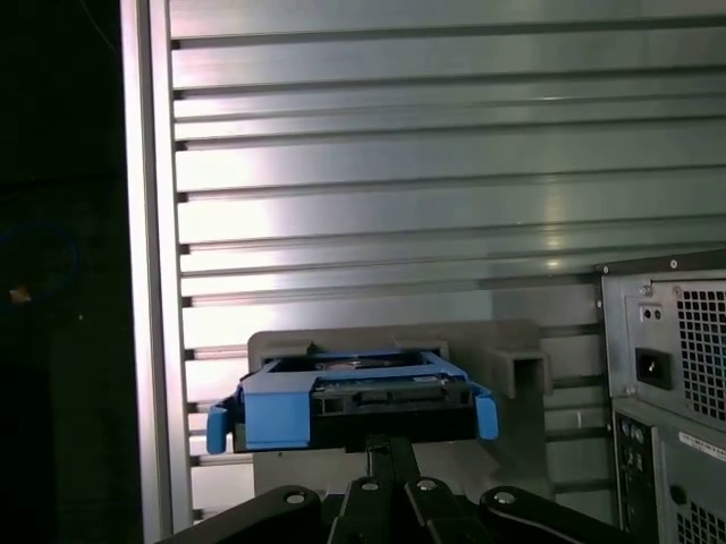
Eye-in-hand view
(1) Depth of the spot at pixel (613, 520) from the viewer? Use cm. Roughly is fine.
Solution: 34 centimetres
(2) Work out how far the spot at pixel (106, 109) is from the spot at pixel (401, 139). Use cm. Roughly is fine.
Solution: 112 centimetres
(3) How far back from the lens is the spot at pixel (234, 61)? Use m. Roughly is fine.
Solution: 0.34 metres
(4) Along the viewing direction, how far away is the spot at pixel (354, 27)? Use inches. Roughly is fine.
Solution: 14 inches
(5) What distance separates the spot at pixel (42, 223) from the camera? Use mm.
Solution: 1134 millimetres
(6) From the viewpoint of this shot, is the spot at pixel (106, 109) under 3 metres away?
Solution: yes
